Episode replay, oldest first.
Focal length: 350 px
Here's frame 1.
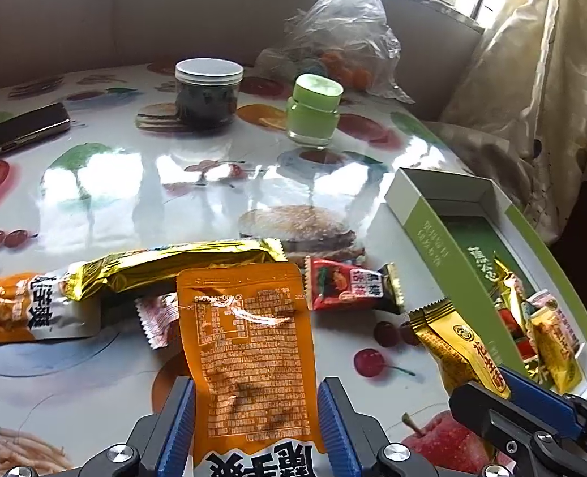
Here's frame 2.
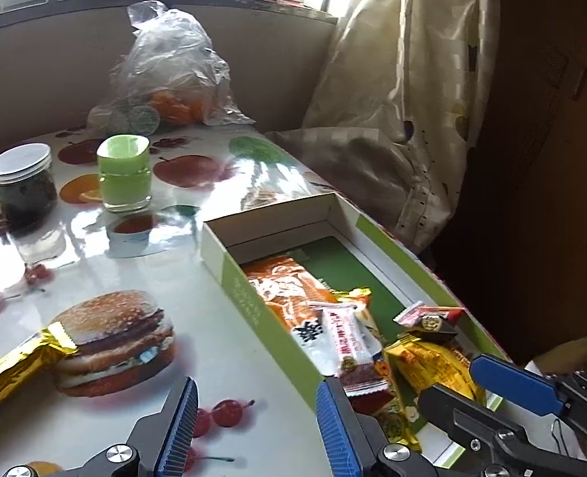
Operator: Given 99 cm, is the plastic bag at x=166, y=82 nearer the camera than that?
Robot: Yes
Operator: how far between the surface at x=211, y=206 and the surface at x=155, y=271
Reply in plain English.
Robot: ~10.8 cm
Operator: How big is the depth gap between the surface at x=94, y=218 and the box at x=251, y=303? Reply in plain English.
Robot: 7.0 cm farther.
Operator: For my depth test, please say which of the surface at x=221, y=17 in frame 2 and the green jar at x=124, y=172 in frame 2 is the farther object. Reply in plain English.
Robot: The surface at x=221, y=17 in frame 2 lies farther out.
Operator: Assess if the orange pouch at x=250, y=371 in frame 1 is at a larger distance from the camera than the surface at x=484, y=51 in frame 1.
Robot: No
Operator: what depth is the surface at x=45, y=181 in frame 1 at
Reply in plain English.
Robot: It's roughly 23.9 cm from the lens.
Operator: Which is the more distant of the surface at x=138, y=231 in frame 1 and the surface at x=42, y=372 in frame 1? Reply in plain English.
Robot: It's the surface at x=138, y=231 in frame 1.
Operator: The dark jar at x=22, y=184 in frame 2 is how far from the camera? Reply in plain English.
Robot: 26.0 cm, roughly.
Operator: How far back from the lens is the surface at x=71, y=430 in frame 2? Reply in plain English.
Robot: Looks like 14.9 cm.
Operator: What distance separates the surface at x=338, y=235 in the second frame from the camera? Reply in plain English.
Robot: The surface at x=338, y=235 in the second frame sits about 35.2 cm away.
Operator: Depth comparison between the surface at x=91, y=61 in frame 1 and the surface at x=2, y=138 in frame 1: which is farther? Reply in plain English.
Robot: The farther one is the surface at x=91, y=61 in frame 1.
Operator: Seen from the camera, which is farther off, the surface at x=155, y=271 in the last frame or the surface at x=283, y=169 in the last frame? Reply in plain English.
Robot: Farther: the surface at x=283, y=169 in the last frame
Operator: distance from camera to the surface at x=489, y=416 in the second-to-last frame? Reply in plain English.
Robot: About 10.9 cm.
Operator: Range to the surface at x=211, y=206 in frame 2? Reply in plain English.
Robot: I'd estimate 35.2 cm.
